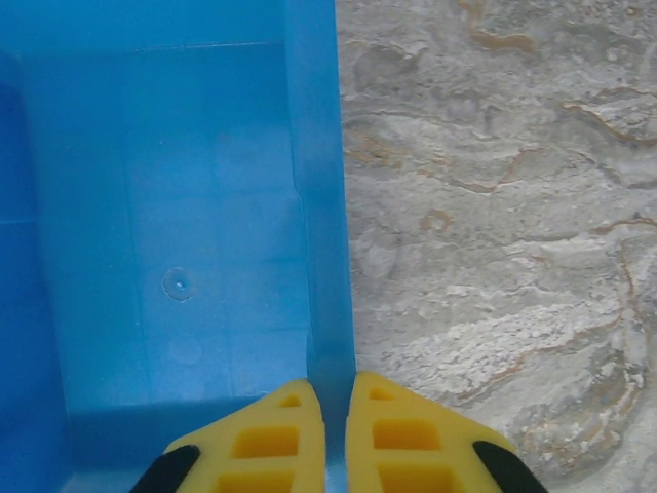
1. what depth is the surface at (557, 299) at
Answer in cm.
20.2 cm
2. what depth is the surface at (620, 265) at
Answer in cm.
20.2 cm
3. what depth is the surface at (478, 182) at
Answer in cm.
19.6 cm
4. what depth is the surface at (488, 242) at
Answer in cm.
19.9 cm
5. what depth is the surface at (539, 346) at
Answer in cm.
20.5 cm
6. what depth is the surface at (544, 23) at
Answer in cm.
18.9 cm
